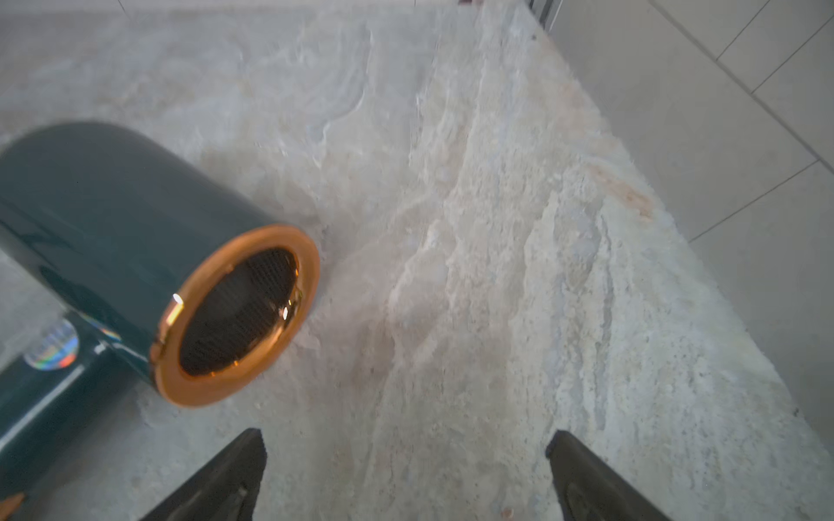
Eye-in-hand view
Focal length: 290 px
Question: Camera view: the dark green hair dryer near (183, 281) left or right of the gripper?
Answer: left

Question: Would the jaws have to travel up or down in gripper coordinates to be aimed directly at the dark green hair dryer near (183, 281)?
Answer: up

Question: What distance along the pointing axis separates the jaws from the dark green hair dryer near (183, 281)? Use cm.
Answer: 1.6

